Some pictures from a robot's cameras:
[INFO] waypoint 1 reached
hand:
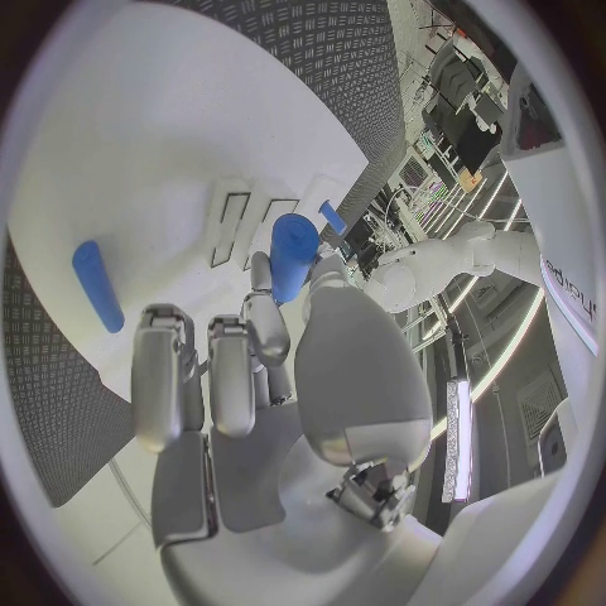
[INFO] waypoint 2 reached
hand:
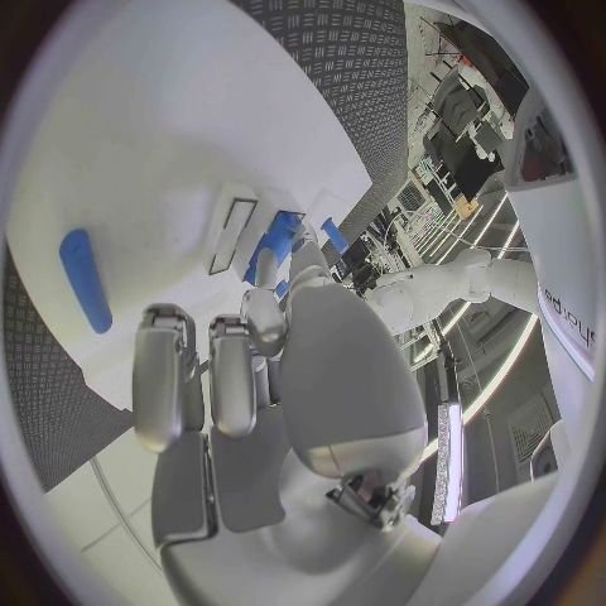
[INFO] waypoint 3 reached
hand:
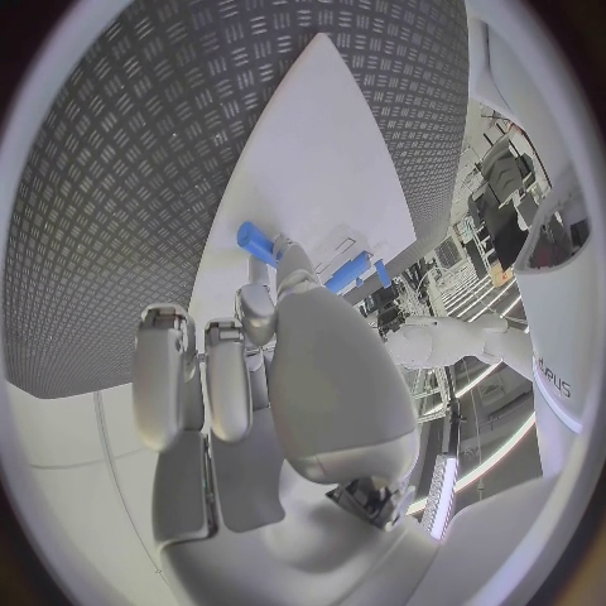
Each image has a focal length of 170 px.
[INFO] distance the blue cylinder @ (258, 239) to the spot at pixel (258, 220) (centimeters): 1.0
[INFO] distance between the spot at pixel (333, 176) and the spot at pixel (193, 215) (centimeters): 9.0
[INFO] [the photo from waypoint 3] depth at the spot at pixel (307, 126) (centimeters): 6.7
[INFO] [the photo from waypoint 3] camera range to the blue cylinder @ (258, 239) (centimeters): 10.7
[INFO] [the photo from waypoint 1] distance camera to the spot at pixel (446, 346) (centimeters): 207.3
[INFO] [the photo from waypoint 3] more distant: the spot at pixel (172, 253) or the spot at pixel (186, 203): spot at pixel (172, 253)
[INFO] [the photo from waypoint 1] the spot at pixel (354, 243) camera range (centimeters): 175.3
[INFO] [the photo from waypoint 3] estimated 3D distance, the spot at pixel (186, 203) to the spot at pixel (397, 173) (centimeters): 16.2
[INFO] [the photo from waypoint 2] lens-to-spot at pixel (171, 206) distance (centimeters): 6.5
